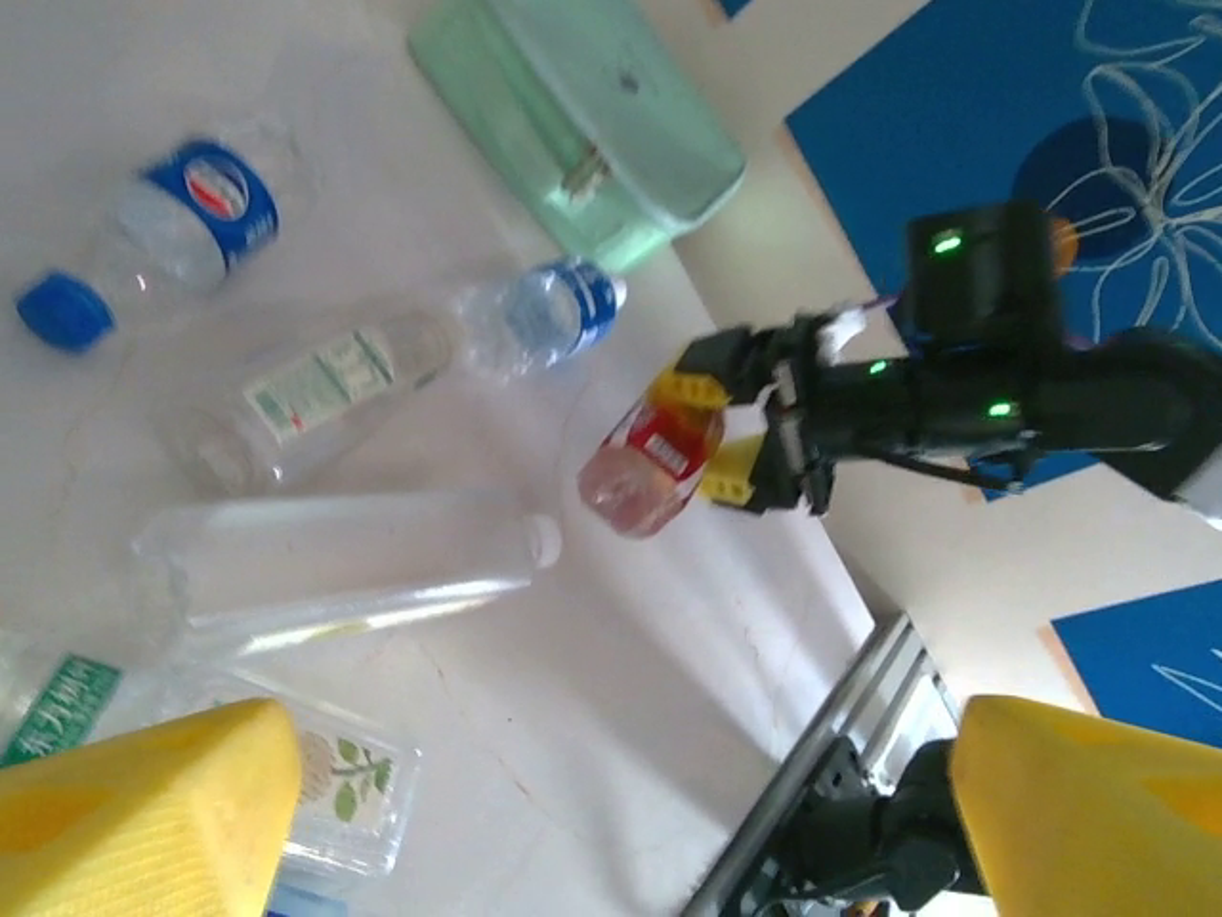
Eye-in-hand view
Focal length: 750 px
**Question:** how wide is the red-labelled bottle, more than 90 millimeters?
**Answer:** no

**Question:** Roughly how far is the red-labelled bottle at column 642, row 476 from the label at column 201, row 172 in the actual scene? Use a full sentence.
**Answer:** The red-labelled bottle at column 642, row 476 and the label at column 201, row 172 are 257 millimeters apart.

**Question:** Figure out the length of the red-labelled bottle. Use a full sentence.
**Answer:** At full length, the red-labelled bottle measures close to 81 millimeters.

